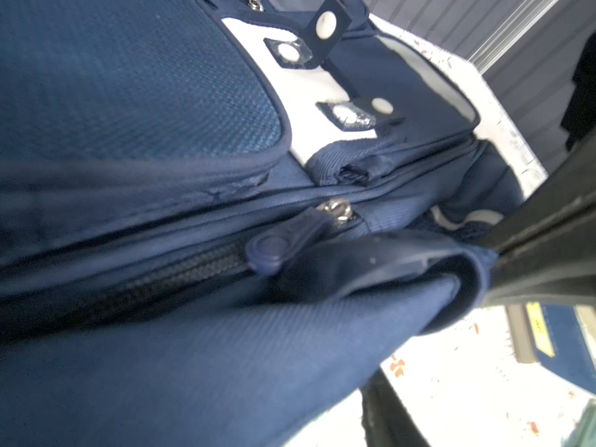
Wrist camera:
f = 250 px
Query: What's the distance between the surface at (510, 281) and the surface at (502, 292)?
Result: 0.5 cm
Query: What's the camera's distance to the surface at (346, 77)?
A. 16.1 cm
B. 9.4 cm
Result: A. 16.1 cm
Query: Could you estimate how far the surface at (502, 292) is from the camera?
A. 7.7 cm
B. 3.6 cm
Result: A. 7.7 cm
Query: Need depth of the surface at (437, 341) from the camera.
A. 13.1 cm
B. 18.9 cm
Result: B. 18.9 cm
Query: The surface at (441, 336) closer than the surface at (544, 202)?
A. No
B. Yes
Result: A. No
Query: In this picture, how far from the camera is the surface at (510, 281)?
A. 3.4 cm
B. 7.4 cm
C. 1.6 cm
Result: B. 7.4 cm
Query: Is the surface at (577, 165) less than 3 cm from the camera?
A. Yes
B. No
Result: B. No
